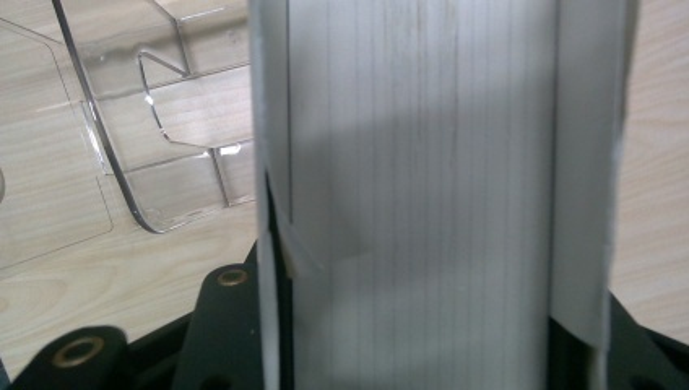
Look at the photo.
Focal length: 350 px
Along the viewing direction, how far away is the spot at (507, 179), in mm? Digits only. 61
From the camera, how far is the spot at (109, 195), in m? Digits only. 0.272
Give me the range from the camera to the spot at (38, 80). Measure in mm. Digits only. 259
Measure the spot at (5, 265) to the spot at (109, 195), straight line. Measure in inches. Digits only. 3.9
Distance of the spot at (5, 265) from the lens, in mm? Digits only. 275
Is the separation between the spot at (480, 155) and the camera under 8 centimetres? yes
